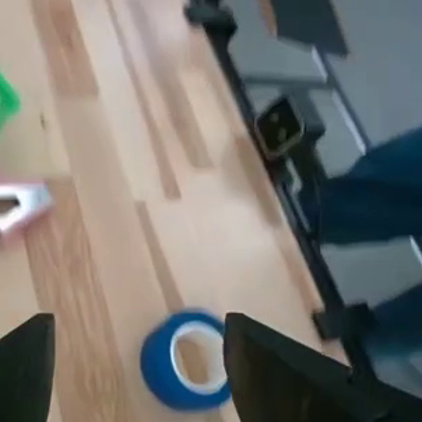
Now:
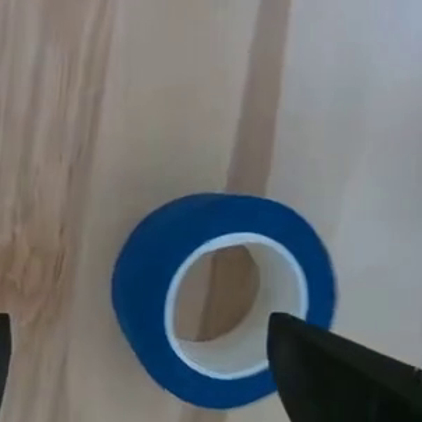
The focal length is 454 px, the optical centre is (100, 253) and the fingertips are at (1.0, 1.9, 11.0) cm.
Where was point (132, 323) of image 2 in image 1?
[159, 386]
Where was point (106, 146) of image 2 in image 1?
[115, 319]
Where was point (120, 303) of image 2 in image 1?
[150, 379]
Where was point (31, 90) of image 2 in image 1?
[77, 307]
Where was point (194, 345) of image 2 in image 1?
[193, 384]
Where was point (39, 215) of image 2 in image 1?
[99, 357]
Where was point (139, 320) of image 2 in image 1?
[164, 379]
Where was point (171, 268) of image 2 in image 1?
[167, 348]
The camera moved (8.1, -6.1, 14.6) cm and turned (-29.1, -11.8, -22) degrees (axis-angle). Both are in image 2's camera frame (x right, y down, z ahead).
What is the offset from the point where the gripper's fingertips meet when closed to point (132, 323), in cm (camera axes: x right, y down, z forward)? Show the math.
Same point in image 1: (159, 386)
Lens distortion: small
Corrected for the turn = (159, 386) rotated by (29.1, 11.8, 22) degrees = (243, 187)
Shift in y = 187 - 323 = -136 px
Pixels from centre = 187 - 253 = -66 px
Depth = (focal length * move down - pixels from centre * move ahead) / shift = (454 * (-6.1) - (-66) * 14.6) / (-136) = (-2769.4 - (-963.6)) / (-136) = -1805.8 / (-136) = 13.3 cm
Right of the camera = (x - centre x) * depth / focal length = (132 - 100) * 13.3 / 454 = 0.9 cm
Down from the camera = (y - centre y) * depth / focal length = (323 - 253) * 13.3 / 454 = 2.1 cm
From the fingertips = (right, down, depth) - fingertips = (0.9, 2.1, 13.3) - (1.0, 1.9, 11.0) = (-0.1, 0.2, 2.3) cm
Would closing now pinch that exact spot? no
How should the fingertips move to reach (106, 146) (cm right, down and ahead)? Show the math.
Same point in image 1: (115, 319)
Lens distortion: small
Corrected for the turn = (115, 319) rotated by (29.1, 11.8, 22) degrees = (233, 105)
Shift in x = 233 - 106 = 127 px
Pixels from centre = 233 - 100 = 133 px
Depth = (focal length * move right - pixels from centre * move ahead) / shift = (454 * 8.1 - 133 * 14.6) / 127 = (3677.4 - 1941.8) / 127 = 1735.6 / 127 = 13.7 cm
Right of the camera = (x - centre x) * depth / focal length = (106 - 100) * 13.7 / 454 = 0.2 cm
Down from the camera = (y - centre y) * depth / focal length = (146 - 253) * 13.7 / 454 = -3.2 cm
From the fingertips = (right, down, depth) - fingertips = (0.2, -3.2, 13.7) - (1.0, 1.9, 11.0) = (-0.8, -5.1, 2.7) cm
Would closing now pinch that exact spot? no
